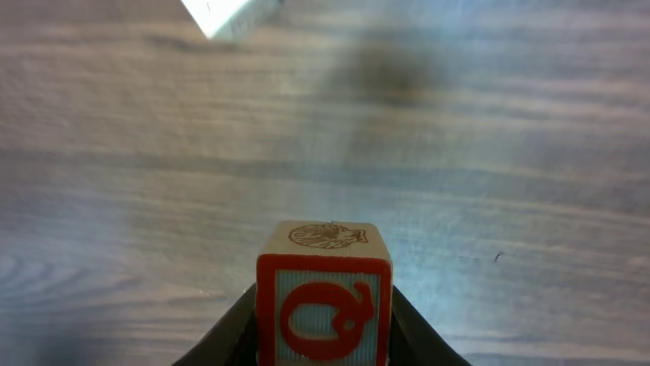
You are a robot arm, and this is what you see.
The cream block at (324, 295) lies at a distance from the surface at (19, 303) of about 0.337 meters.
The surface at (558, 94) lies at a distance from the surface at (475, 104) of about 0.033 meters.
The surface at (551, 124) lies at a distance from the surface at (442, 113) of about 0.047 meters.
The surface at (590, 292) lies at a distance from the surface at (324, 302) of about 0.164 meters.
